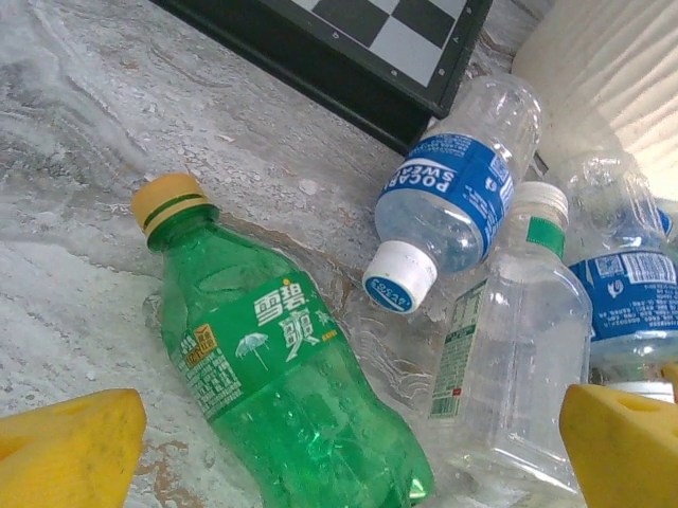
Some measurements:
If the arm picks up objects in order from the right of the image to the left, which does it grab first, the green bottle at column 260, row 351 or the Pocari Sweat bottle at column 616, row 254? the Pocari Sweat bottle
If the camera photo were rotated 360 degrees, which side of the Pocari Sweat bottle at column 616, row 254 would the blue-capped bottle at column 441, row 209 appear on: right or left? left
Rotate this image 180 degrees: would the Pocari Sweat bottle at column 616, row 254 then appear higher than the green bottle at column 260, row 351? no
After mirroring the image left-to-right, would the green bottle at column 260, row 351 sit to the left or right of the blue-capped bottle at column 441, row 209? right
